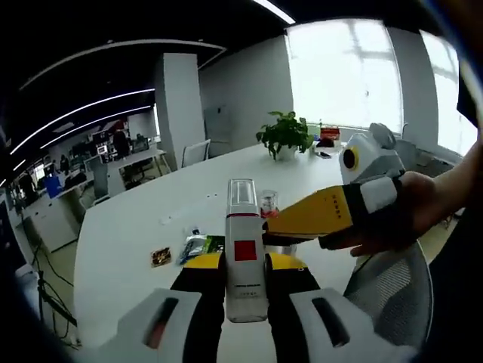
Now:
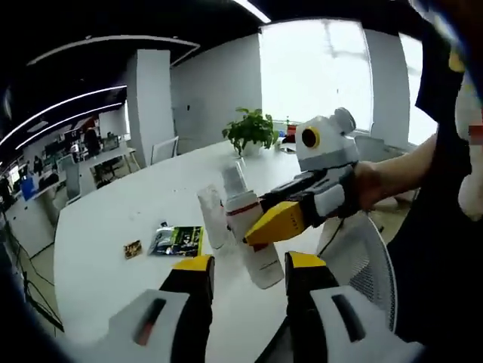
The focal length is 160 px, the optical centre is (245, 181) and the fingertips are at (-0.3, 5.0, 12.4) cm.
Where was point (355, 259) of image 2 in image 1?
[394, 279]
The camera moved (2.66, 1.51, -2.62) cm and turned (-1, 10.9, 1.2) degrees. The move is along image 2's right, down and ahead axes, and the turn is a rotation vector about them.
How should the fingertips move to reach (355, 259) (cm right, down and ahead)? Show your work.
In image 1: (394, 279)
Lens distortion: too large to triangulate
Depth ≈ 20.8 cm
Right of the camera ≈ 19.6 cm
Down from the camera ≈ 13.9 cm
From the fingertips = (right, down, depth) - fingertips = (19.6, 13.9, 20.8) - (-0.3, 5.0, 12.4) = (19.9, 8.9, 8.4) cm
Would closing now pinch that exact spot? no
